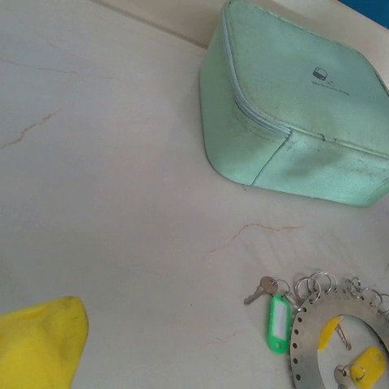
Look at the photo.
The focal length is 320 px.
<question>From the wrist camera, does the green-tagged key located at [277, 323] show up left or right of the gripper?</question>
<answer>right</answer>
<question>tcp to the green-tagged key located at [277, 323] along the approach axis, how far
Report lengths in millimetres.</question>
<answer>124</answer>
